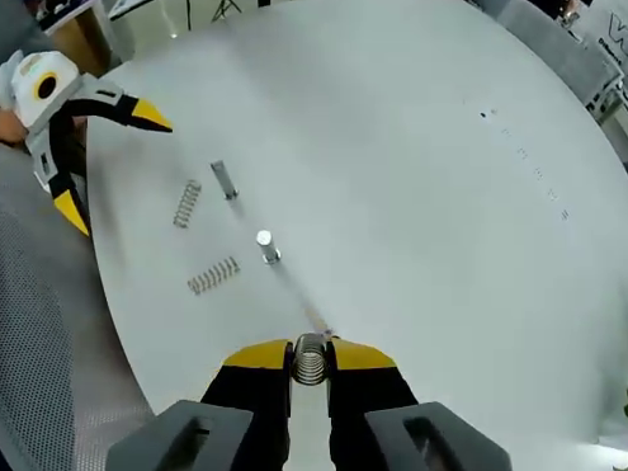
Depth-wise, which is further back, the surface at (414, 373) or the surface at (340, 26)?
Answer: The surface at (340, 26).
Which of the two, the surface at (217, 41) or the surface at (254, 125), is further from the camera?
Answer: The surface at (217, 41).
How much distance lies between the surface at (254, 125) and the surface at (217, 41), point to point?
Answer: Approximately 26.0 centimetres.
